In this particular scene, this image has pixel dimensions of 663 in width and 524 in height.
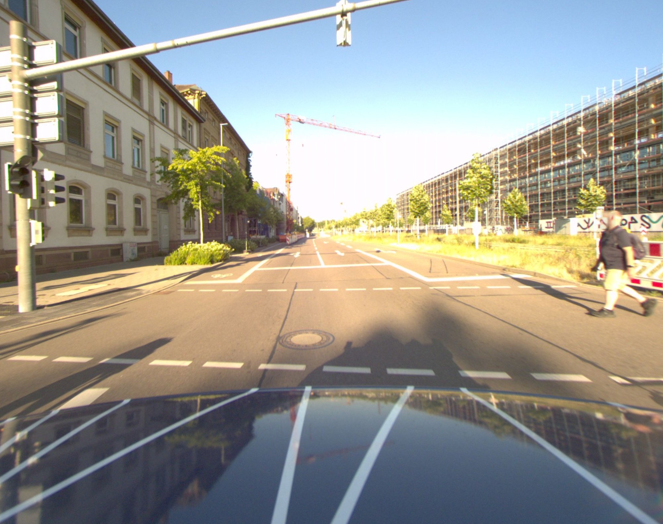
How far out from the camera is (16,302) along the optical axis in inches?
285

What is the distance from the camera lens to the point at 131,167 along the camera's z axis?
16143 mm

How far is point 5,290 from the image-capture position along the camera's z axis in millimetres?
8500

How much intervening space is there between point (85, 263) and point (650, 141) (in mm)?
61003

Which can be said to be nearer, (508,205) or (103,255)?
(103,255)

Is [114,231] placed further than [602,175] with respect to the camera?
No

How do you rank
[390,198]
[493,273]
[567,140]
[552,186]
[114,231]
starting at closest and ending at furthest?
[493,273] → [114,231] → [390,198] → [567,140] → [552,186]

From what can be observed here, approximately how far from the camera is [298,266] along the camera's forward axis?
14.5 metres

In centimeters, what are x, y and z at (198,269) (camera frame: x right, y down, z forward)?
(-622, 30, 1359)

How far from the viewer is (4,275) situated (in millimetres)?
9299

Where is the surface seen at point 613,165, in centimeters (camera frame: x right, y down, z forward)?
(4020, -1409, 4562)

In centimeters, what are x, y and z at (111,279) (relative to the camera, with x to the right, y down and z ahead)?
(-809, 63, 1053)

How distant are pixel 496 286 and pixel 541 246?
744 inches

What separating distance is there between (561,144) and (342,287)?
66.2 meters

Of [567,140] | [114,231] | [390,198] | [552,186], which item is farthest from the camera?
[552,186]

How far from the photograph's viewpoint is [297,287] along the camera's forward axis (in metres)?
9.47

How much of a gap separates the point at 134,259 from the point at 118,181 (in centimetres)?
432

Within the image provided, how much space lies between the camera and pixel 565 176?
183 feet

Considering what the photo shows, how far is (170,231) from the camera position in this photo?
21.8 meters

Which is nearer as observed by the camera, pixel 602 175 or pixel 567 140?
pixel 602 175

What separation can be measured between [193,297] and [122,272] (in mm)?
6352

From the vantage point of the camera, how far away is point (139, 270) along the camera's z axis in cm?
1279

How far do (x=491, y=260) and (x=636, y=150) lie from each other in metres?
50.6
